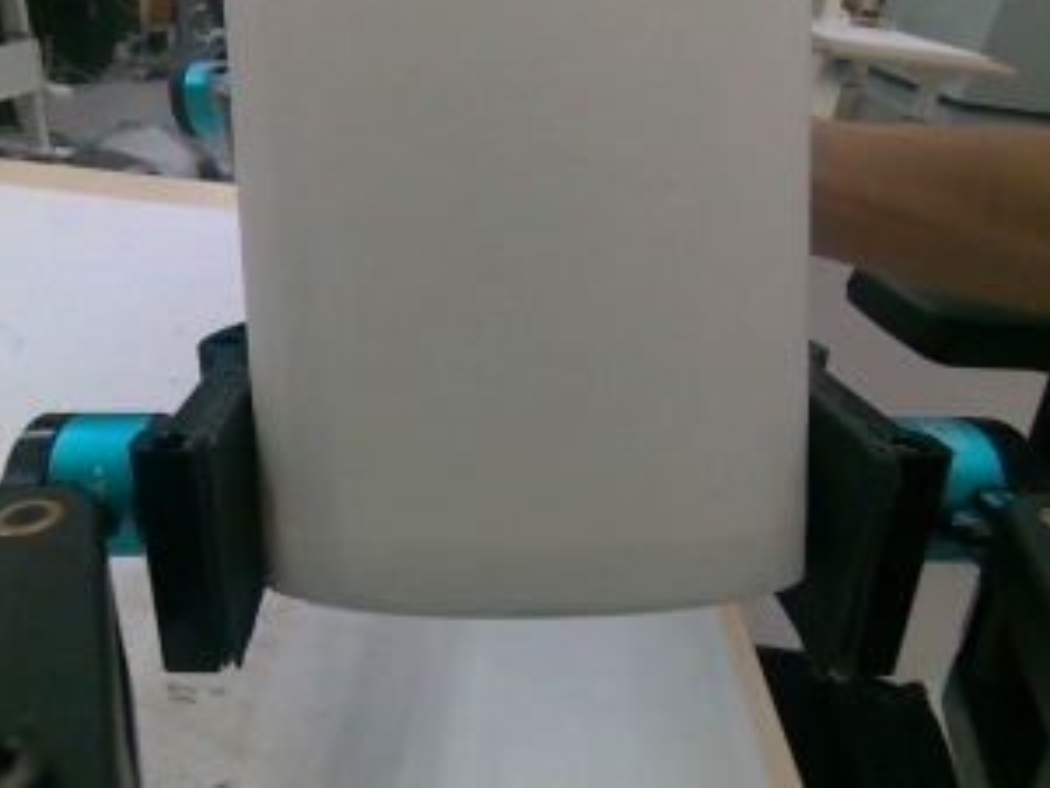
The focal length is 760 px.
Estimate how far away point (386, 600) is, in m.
0.074
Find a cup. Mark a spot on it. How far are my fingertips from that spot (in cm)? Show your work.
Where the fingertips would meet: at (498, 418), depth: about 11.4 cm
Cup: at (523, 281), depth: about 6.9 cm
Forward = object depth - fingertip depth = 6.9 - 11.4 = -4.5 cm
Right of the fingertips: about -0.2 cm
Down from the fingertips: about -1.5 cm
Distance = sqrt(forward^2 + right^2 + down^2) = sqrt((-4.5)^2 + (-0.2)^2 + (-1.5)^2) = 4.7 cm
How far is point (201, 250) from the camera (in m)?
0.478
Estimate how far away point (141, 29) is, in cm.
376.9
